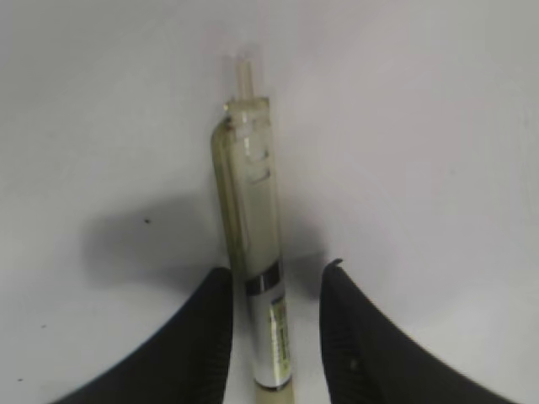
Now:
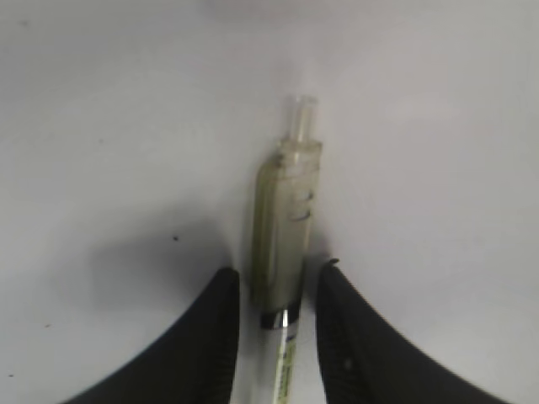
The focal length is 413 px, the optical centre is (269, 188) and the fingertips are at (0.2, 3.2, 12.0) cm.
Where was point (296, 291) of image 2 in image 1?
[275, 256]
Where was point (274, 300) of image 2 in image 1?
[253, 264]
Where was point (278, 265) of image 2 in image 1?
[249, 229]
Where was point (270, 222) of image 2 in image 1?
[233, 188]
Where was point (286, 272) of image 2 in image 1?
[259, 236]
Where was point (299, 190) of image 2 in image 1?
[253, 150]
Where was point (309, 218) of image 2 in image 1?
[270, 178]
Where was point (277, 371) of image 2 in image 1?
[272, 335]
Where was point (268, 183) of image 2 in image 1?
[222, 148]
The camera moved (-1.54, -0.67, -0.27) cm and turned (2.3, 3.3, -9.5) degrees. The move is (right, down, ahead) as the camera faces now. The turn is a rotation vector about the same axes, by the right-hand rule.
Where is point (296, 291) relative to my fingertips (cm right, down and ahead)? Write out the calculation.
Match in image 1: (275, 256)
Lens distortion: small
Without the rotation = (275, 256) rotated by (-2.3, -3.3, 9.5) degrees = (238, 271)
Shift in x = 238 - 296 = -58 px
Pixels from centre = 238 - 269 = -31 px
Depth = (focal length * move right - pixels from centre * move ahead) / shift = (413 * (-1.54) - (-31) * (-0.27)) / (-58) = (-636.02 - 8.37) / (-58) = -644.39 / (-58) = 11.1 cm
Right of the camera = (x - centre x) * depth / focal length = (296 - 269) * 11.1 / 413 = 0.7 cm
Down from the camera = (y - centre y) * depth / focal length = (291 - 188) * 11.1 / 413 = 2.8 cm
Offset = (right, down, depth) - fingertips = (0.7, 2.8, 11.1) - (0.2, 3.2, 12.0) = (0.5, -0.4, -0.9) cm
Between the fingers? yes
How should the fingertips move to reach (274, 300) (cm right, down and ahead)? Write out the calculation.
Match in image 1: (253, 264)
Lens distortion: small
Without the rotation = (253, 264) rotated by (-2.3, -3.3, 9.5) degrees = (215, 276)
Shift in x = 215 - 274 = -59 px
Pixels from centre = 215 - 269 = -54 px
Depth = (focal length * move right - pixels from centre * move ahead) / shift = (413 * (-1.54) - (-54) * (-0.27)) / (-59) = (-636.02 - 14.58) / (-59) = -650.6 / (-59) = 11.0 cm
Right of the camera = (x - centre x) * depth / focal length = (274 - 269) * 11.0 / 413 = 0.1 cm
Down from the camera = (y - centre y) * depth / focal length = (300 - 188) * 11.0 / 413 = 3.0 cm
Offset = (right, down, depth) - fingertips = (0.1, 3.0, 11.0) - (0.2, 3.2, 12.0) = (-0.1, -0.2, -1.0) cm
Between the fingers? yes
